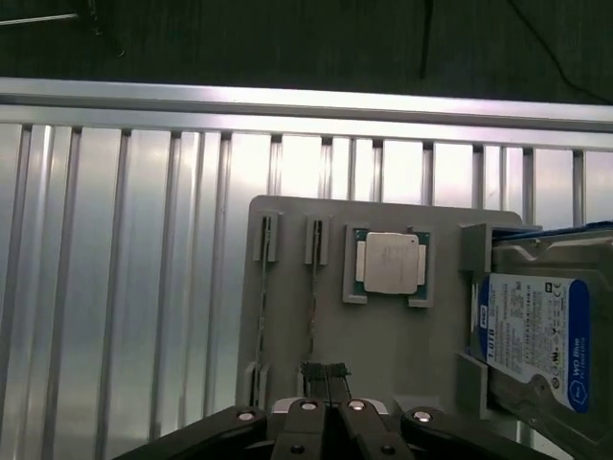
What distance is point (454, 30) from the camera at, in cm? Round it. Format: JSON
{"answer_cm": 119}
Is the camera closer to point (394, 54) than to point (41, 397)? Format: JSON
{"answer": false}
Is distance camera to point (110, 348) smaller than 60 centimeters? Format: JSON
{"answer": true}
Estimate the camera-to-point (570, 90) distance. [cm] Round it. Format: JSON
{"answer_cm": 118}
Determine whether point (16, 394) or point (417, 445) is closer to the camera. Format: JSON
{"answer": "point (417, 445)"}
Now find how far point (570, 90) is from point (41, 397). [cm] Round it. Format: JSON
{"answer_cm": 149}
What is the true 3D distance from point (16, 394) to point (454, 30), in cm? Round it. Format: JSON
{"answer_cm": 138}
